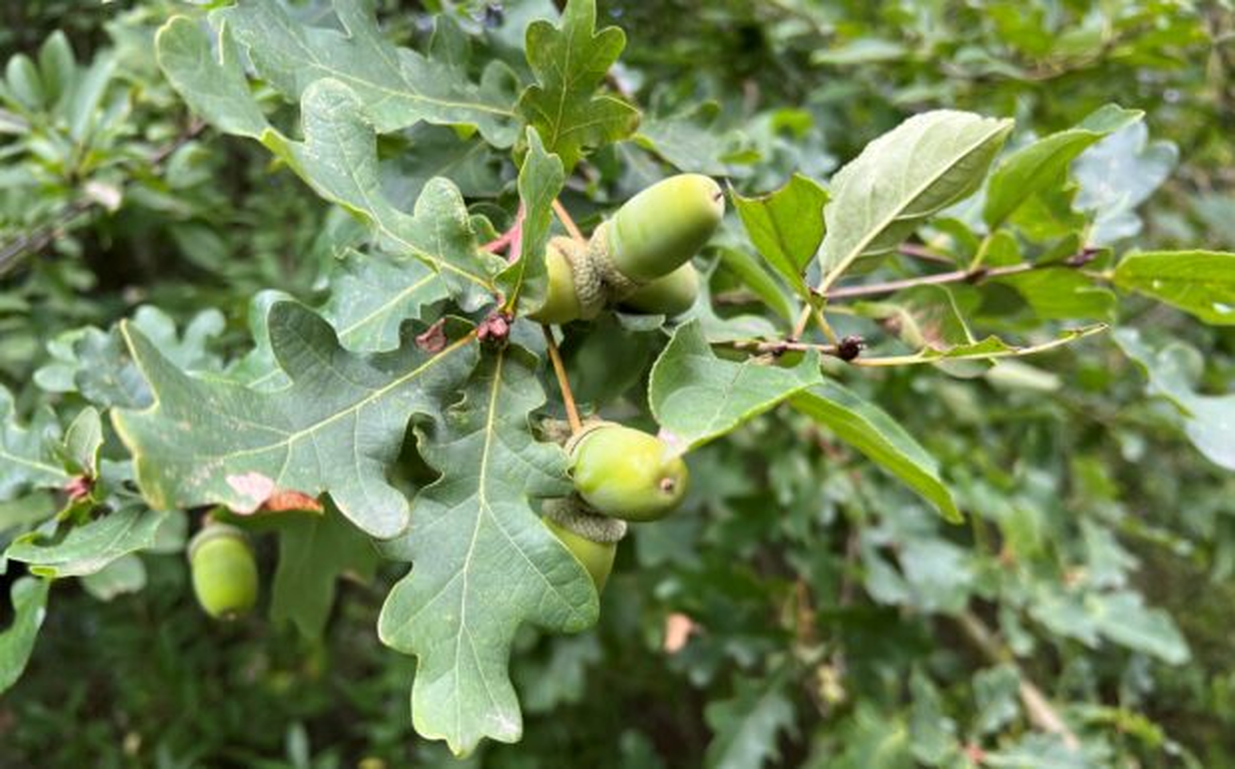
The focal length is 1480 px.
range to the green oak leaf at (483,556):
25.6 cm
est. distance the brown twig at (562,381) to the green oak leaf at (483,556):
3.6 cm
the brown twig at (562,381) est. width:
0.2 cm
